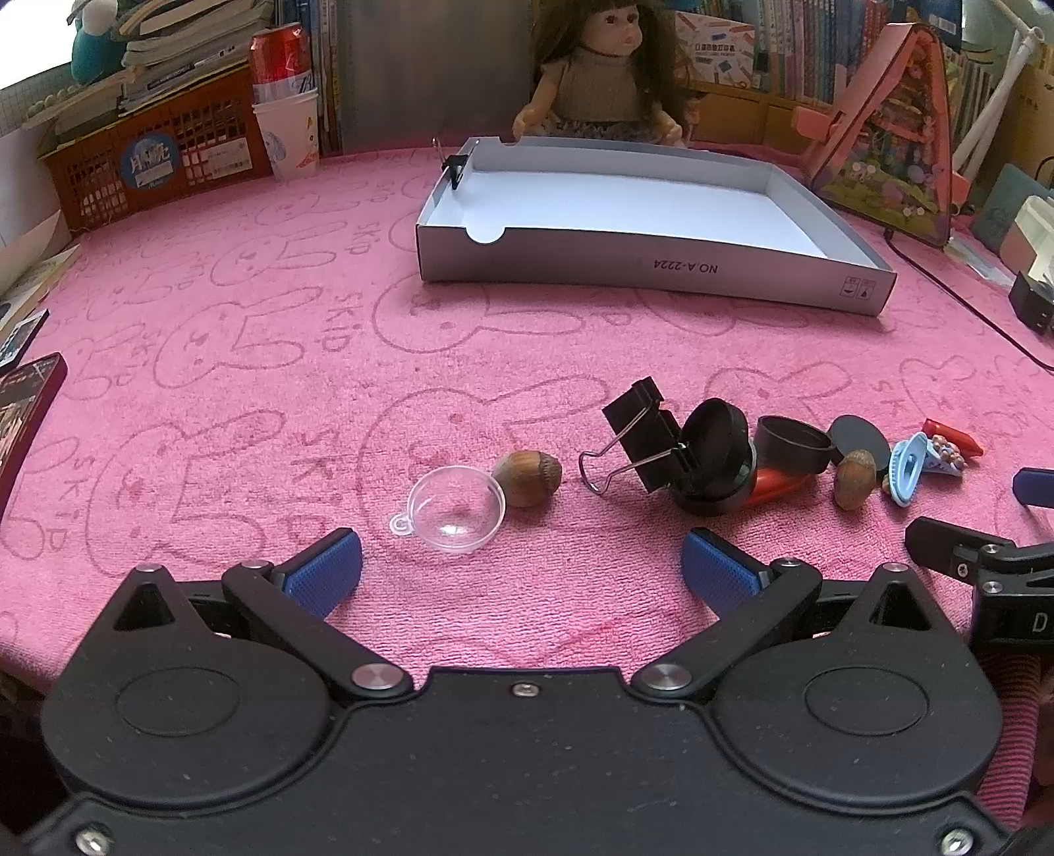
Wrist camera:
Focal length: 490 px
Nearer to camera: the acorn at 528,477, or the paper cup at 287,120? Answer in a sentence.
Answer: Between the acorn at 528,477 and the paper cup at 287,120, the one closer to the camera is the acorn.
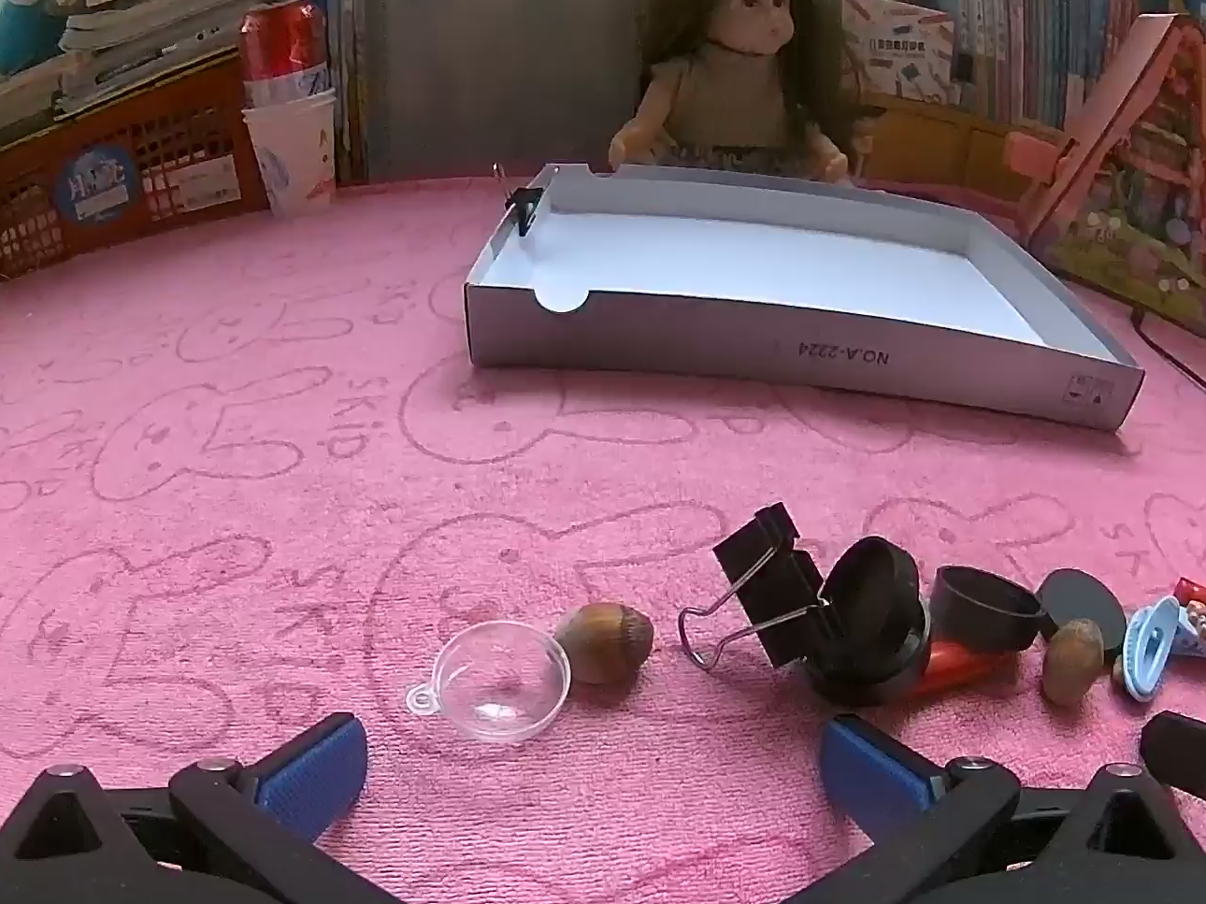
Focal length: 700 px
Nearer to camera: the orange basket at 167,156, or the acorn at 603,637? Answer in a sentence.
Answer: Between the orange basket at 167,156 and the acorn at 603,637, the one closer to the camera is the acorn.
